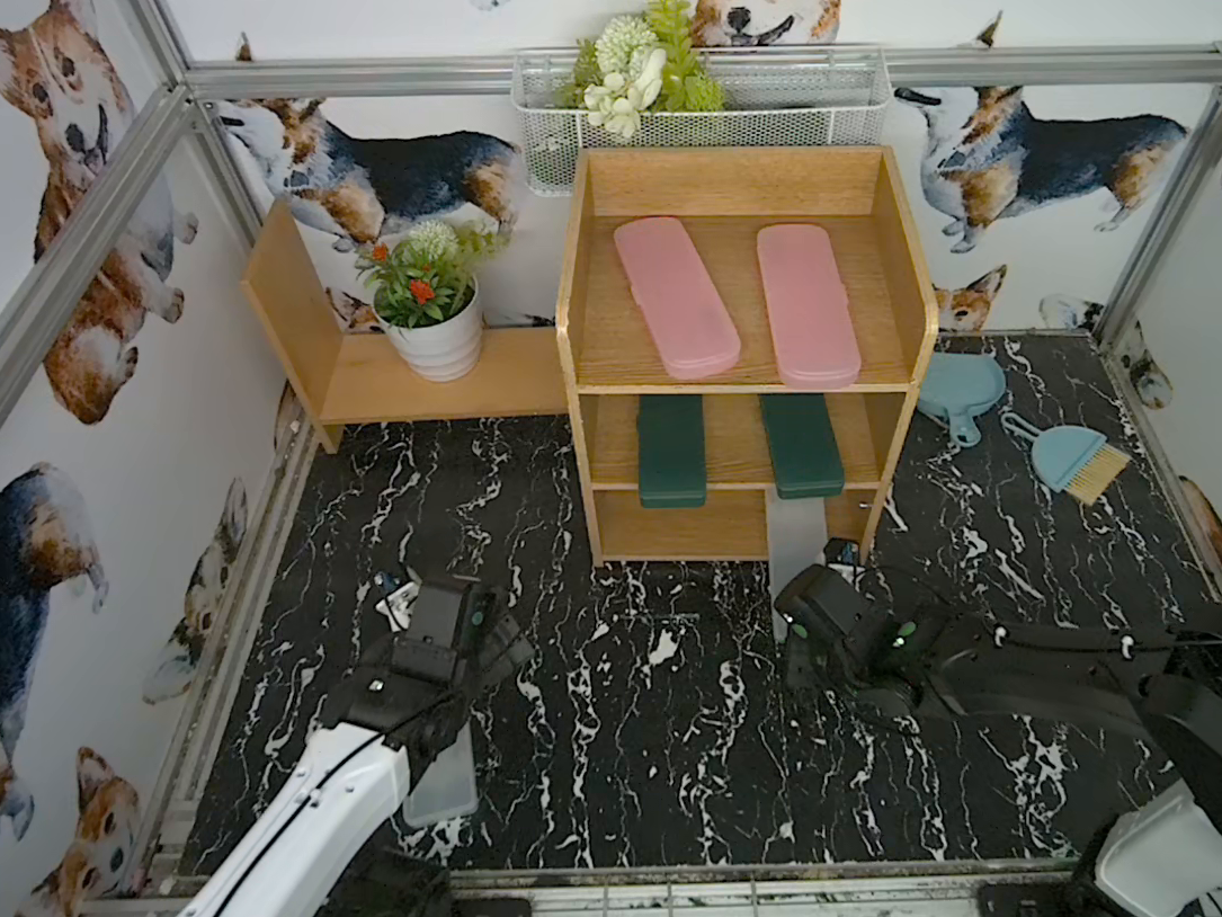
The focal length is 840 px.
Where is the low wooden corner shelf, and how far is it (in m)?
(347, 377), 1.117 m
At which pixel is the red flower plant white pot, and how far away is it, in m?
(427, 295), 0.994 m
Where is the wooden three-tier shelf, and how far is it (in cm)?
(881, 269), 86.2 cm
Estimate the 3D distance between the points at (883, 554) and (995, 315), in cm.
46.6
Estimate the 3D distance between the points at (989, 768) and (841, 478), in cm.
33.2
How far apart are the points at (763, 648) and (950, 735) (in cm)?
21.1
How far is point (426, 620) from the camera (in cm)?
64.8
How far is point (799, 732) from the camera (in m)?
0.878
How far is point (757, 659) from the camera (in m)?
0.930
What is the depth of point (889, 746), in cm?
86.8
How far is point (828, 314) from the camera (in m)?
0.792
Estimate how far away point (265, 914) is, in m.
0.454
